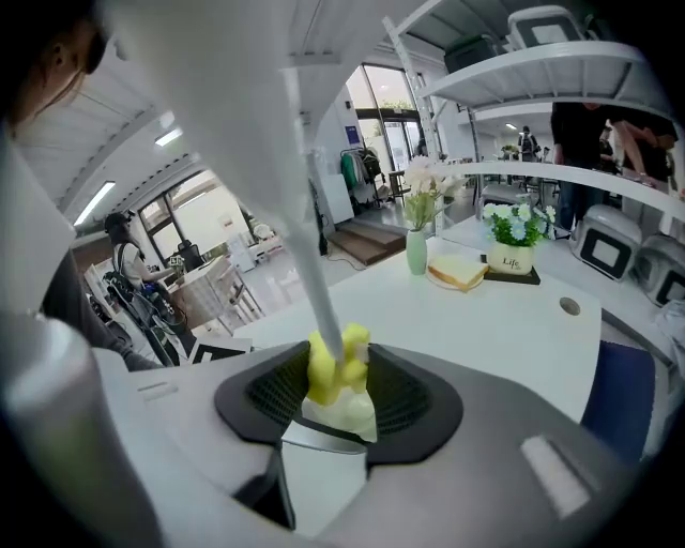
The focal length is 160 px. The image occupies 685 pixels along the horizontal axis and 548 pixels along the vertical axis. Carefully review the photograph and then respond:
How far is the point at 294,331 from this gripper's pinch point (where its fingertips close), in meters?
0.312

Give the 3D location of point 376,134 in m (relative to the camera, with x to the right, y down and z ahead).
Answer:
(0.888, -3.435, 3.421)

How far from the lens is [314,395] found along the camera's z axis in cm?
9.8

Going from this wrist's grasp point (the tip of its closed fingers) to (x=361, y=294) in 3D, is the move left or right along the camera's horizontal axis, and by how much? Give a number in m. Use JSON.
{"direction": "right", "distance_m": 0.060}

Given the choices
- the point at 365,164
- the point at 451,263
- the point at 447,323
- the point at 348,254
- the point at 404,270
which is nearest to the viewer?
the point at 447,323

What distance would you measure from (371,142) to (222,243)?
4301 mm

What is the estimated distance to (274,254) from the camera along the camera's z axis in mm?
3465

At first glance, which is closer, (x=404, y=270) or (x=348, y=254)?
(x=404, y=270)

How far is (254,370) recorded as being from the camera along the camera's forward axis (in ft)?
0.209

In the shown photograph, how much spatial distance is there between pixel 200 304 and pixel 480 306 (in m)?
1.789

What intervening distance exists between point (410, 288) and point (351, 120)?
4345 mm

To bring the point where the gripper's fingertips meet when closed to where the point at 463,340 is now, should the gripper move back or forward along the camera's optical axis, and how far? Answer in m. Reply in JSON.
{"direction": "forward", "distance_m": 0.124}

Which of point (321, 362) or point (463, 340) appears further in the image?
point (463, 340)

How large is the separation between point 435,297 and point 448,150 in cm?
589.4

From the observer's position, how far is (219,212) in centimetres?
289.6

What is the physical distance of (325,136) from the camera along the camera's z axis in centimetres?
295.5

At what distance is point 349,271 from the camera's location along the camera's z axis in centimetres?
213.0

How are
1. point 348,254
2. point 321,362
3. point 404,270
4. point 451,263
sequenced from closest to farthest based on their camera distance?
point 321,362 → point 451,263 → point 404,270 → point 348,254

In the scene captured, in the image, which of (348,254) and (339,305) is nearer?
(339,305)

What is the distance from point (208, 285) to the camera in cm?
112.6

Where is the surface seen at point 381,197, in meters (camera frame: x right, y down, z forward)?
(0.945, -1.664, 3.601)

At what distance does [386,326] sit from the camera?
31.7 centimetres

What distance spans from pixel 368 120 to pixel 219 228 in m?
4.450

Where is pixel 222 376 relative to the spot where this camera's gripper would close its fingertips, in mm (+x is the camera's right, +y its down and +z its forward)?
(-47, -4, -52)

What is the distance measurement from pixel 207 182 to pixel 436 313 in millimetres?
4340

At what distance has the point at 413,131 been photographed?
143.77 inches

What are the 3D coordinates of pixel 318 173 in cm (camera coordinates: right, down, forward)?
(-49.4, -198.0, 312.0)
